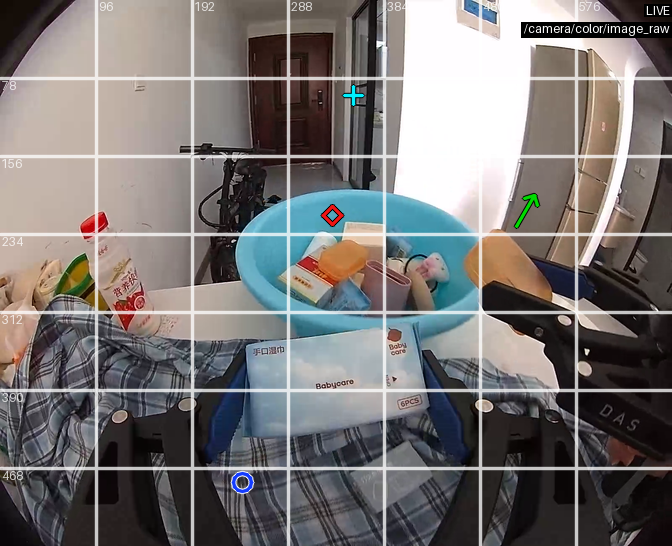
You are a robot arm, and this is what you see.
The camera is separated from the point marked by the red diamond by forty centimetres.
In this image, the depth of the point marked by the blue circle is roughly eighteen centimetres.
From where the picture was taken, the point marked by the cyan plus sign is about two hundred thirty-four centimetres away.
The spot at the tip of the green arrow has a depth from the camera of one hundred twenty-five centimetres.
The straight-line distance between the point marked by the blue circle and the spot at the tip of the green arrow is one hundred ninety-three centimetres.
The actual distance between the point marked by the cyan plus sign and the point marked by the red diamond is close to two hundred eighty centimetres.
